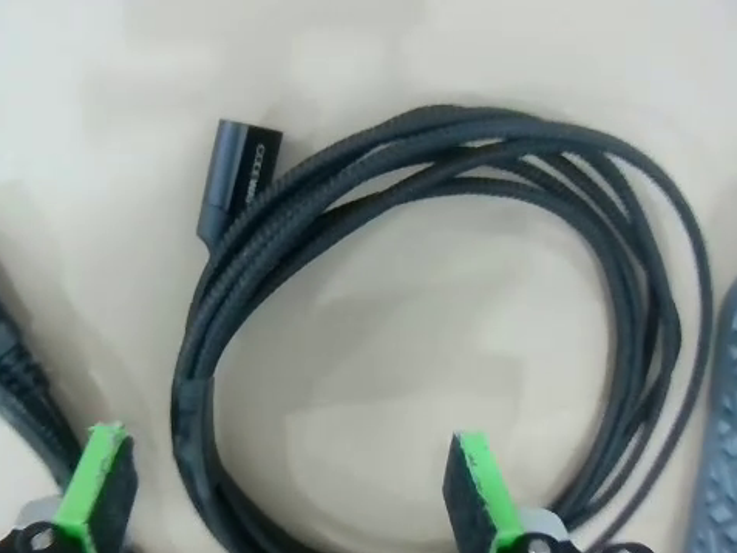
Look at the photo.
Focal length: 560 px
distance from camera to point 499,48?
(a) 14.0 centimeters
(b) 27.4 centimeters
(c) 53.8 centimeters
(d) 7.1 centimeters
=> a
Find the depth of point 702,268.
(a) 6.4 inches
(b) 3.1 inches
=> a
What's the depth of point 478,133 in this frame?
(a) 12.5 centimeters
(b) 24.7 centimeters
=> a
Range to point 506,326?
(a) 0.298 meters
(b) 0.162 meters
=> b
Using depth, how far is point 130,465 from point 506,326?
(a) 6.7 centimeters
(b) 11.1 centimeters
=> b
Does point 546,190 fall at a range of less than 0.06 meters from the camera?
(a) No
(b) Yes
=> a
